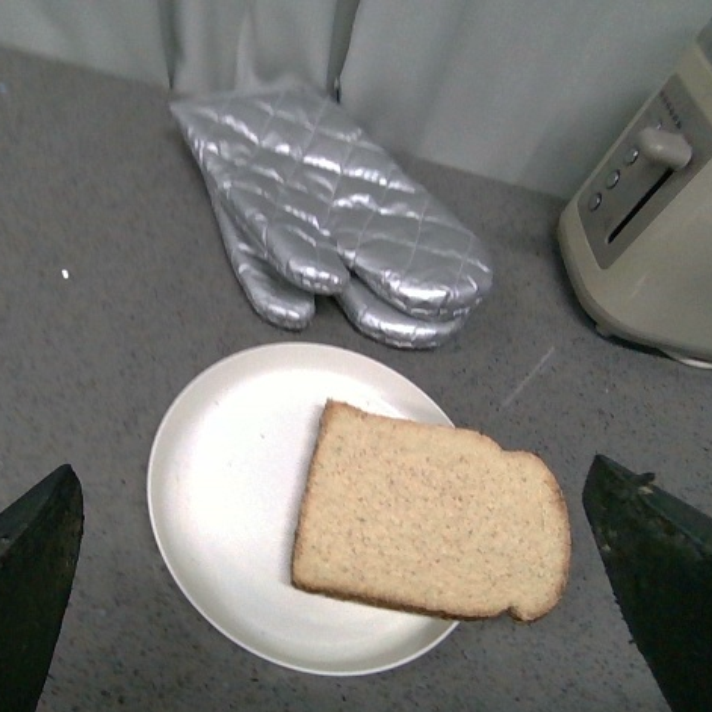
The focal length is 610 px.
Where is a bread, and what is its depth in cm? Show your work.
Pixel: (427, 520)
Opposite edges: (304, 493), (568, 546)
Apparent size = sqrt((568 - 304)^2 + (546 - 493)^2) = 269 px
Actual size: about 13.9 cm
Depth = focal length * actual size / apparent size = 610 * 13.9 / 269 = 31.5 cm
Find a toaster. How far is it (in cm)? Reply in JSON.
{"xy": [655, 233], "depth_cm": 40.0}
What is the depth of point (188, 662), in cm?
27.3
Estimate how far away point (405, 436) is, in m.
0.347
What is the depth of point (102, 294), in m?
0.398
